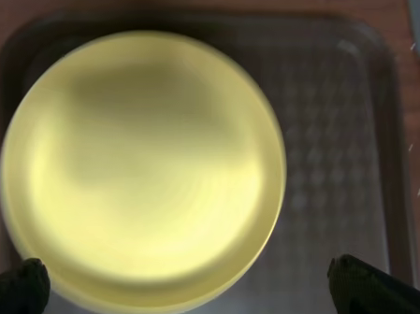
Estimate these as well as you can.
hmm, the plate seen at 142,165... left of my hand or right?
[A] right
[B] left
[B] left

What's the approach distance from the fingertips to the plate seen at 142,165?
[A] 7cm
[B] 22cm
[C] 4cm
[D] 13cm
[D] 13cm

